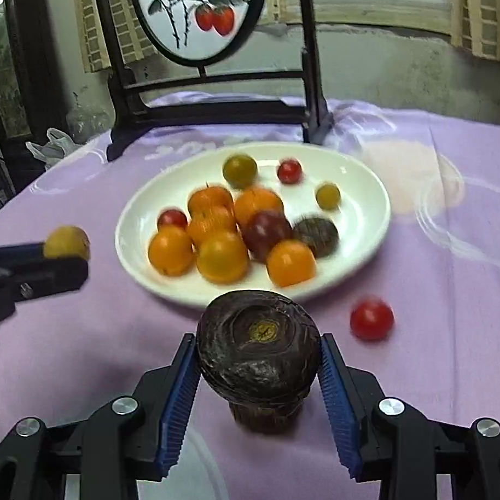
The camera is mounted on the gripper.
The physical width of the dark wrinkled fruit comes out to 43 mm.
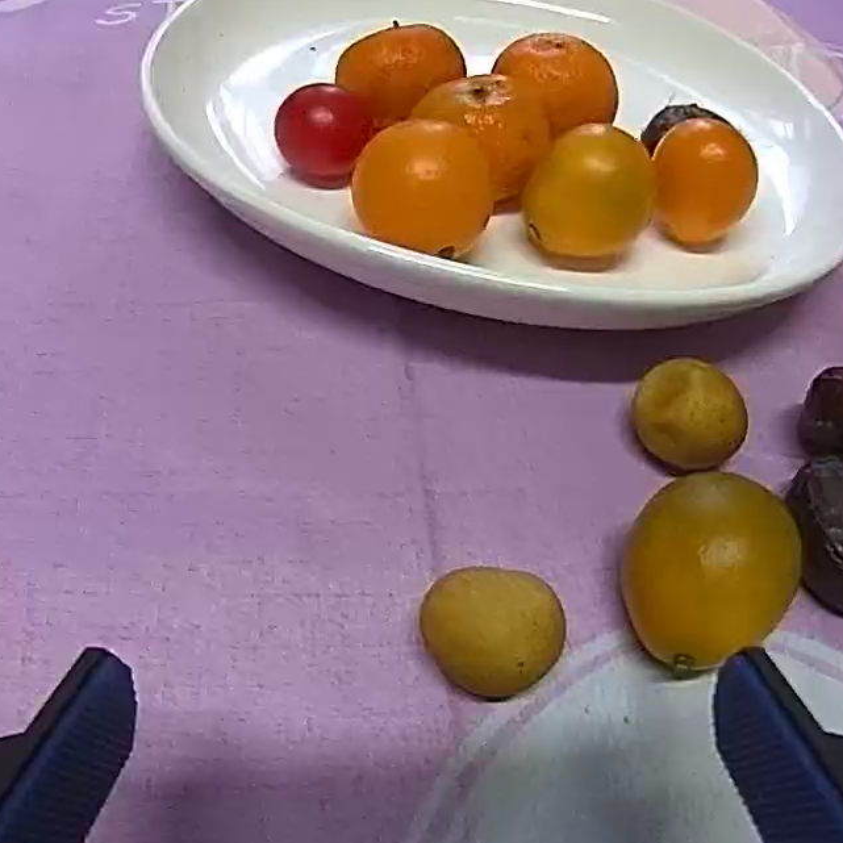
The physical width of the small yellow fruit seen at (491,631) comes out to 27 mm.
